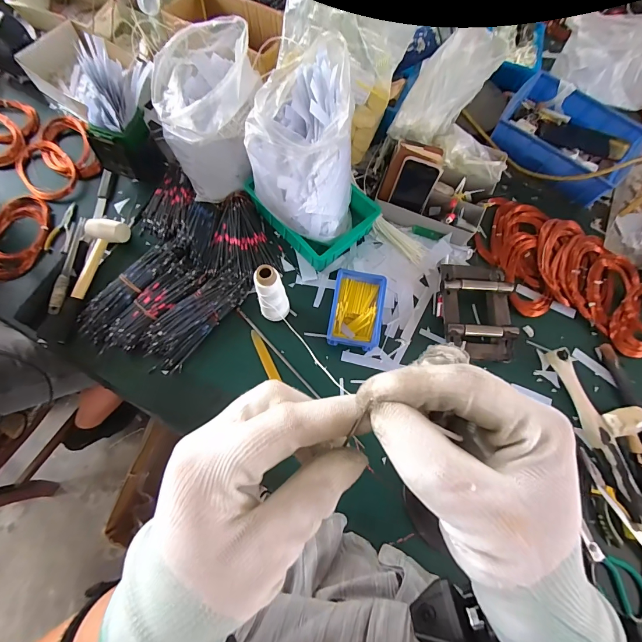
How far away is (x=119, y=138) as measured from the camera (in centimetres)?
68.8

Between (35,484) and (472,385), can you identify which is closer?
(472,385)

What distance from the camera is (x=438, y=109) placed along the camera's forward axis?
66.1cm

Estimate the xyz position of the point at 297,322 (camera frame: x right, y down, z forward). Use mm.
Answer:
(-48, 3, 713)

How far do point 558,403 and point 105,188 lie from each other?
106.9cm

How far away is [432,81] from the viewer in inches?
25.03

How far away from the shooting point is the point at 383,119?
78.5 cm

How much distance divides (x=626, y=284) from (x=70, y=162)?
4.191 ft

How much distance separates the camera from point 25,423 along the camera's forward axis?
916 mm

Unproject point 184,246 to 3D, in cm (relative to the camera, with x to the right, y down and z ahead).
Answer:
(-28.0, -15.3, 71.5)

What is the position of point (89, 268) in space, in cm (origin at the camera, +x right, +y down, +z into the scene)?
(-47.2, -10.6, 70.7)

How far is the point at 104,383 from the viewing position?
66.5 cm

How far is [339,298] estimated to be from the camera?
2.253 ft

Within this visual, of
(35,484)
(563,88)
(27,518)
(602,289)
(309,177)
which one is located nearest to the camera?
(309,177)

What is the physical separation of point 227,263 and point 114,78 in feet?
1.271

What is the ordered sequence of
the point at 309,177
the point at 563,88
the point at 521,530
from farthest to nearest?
the point at 563,88
the point at 309,177
the point at 521,530

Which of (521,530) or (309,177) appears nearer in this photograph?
(521,530)

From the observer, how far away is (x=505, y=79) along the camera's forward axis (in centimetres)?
90.8

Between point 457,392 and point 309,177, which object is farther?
point 309,177

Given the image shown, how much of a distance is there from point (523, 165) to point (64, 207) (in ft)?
3.521

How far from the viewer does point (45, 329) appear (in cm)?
68.1

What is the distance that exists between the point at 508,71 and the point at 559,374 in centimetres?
78.1

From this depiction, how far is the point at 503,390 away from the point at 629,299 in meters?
0.822
